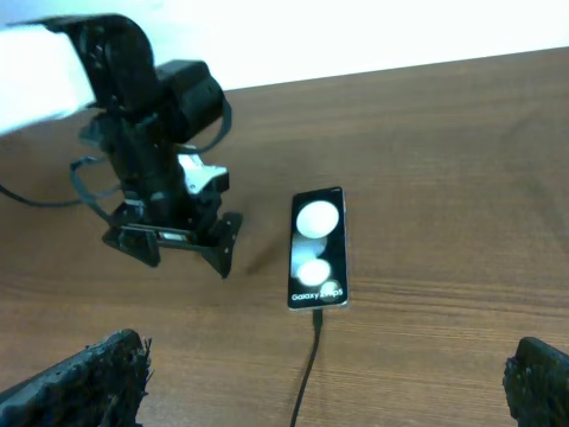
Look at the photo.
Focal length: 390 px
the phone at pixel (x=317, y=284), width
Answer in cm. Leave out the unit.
7
